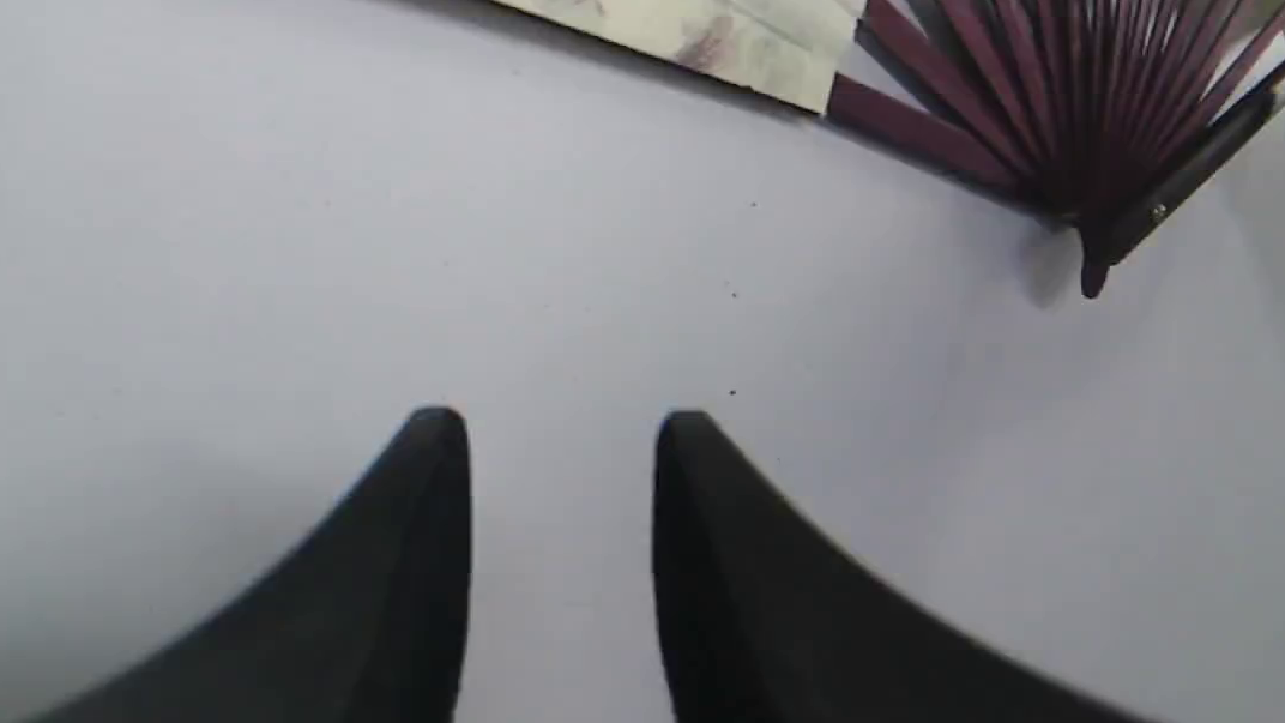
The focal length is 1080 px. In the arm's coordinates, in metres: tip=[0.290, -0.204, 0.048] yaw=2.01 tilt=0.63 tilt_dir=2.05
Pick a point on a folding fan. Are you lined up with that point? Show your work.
Folding fan: pixel (1072, 38)
Spot straight below the gripper: (307, 307)
Offset right in the picture ≈ 0.211 m
Offset up in the picture ≈ 0.026 m
Picture right, in the arm's axes = (cos(yaw), sin(yaw)) = (cos(2.01), sin(2.01)) = (-0.425, 0.905)
Picture up, in the arm's axes = (-sin(yaw), cos(yaw)) = (-0.905, -0.425)
Move = offset right * picture right + offset up * picture up = 0.211 * (-0.425, 0.905) + 0.026 * (-0.905, -0.425) = (-0.113, 0.180) m
Target = tip + move = (0.290, -0.204) + (-0.113, 0.180) = (0.177, -0.024) m
Length of the move = sqrt((-0.113)^2 + 0.180^2) = 0.213 m
Lined up (within 0.02 m)? 0.213 >= 0.02, so no
